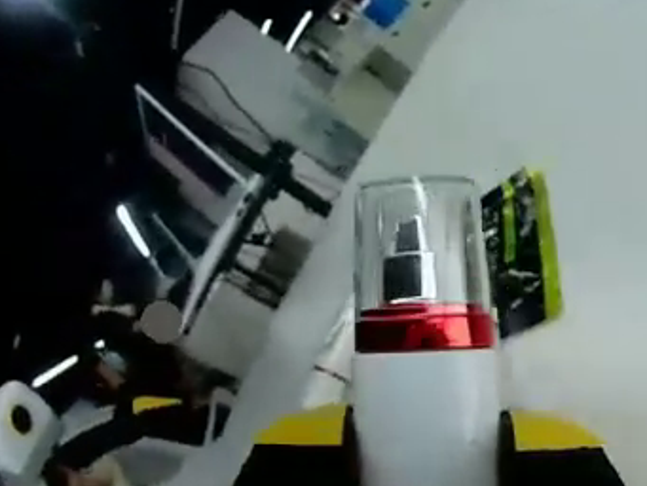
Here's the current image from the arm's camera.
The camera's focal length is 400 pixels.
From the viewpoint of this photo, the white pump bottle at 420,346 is 3.6 in away.
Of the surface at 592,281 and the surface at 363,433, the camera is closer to the surface at 363,433.
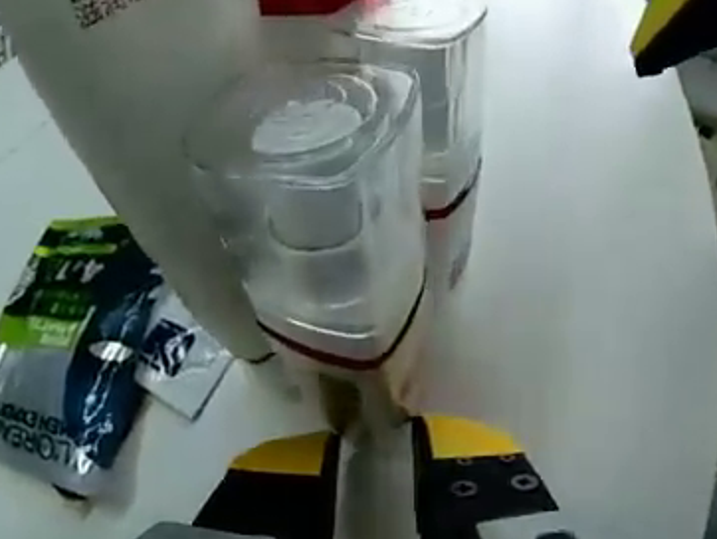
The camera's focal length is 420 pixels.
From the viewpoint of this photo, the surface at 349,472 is 5.2 in away.
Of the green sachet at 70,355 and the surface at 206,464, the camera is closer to the surface at 206,464.
